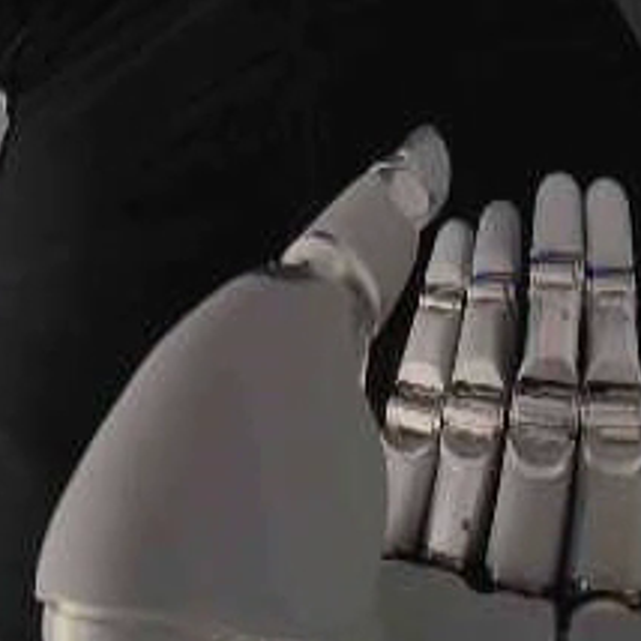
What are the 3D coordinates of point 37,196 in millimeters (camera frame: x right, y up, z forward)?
(-880, 307, 1082)

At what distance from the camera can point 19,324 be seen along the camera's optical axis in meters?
1.03

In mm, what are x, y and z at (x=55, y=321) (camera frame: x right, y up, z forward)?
(-704, -2, 962)

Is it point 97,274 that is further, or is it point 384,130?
point 97,274

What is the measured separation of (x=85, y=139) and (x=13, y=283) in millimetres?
426

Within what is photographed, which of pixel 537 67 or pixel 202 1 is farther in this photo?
pixel 202 1

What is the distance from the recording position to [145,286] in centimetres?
85.7

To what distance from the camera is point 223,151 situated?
2.741 feet

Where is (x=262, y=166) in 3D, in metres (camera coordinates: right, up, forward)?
(-0.118, 0.247, 0.794)

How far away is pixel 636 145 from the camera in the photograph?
553 millimetres

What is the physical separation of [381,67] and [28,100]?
4.273 feet

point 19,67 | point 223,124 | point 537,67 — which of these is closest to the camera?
point 537,67

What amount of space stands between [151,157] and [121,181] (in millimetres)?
102

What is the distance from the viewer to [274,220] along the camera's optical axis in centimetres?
76.5

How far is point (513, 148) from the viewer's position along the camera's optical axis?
24.87 inches

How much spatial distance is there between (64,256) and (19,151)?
1.738 feet

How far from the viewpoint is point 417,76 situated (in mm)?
709

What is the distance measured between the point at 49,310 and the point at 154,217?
0.41 meters

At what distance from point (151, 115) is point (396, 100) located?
613mm

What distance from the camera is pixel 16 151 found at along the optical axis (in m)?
1.18

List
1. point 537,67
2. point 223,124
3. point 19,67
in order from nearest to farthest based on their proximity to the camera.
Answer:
point 537,67 < point 223,124 < point 19,67

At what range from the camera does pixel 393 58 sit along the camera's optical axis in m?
0.73

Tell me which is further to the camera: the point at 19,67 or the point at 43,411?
the point at 19,67
